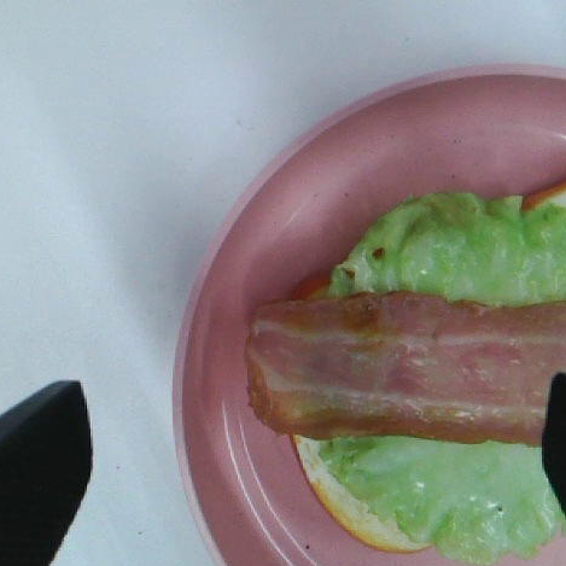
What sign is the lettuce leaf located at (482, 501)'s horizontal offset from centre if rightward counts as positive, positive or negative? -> positive
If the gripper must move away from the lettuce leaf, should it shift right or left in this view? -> left
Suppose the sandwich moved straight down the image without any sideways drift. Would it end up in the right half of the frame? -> yes
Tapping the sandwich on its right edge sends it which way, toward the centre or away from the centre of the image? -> toward the centre
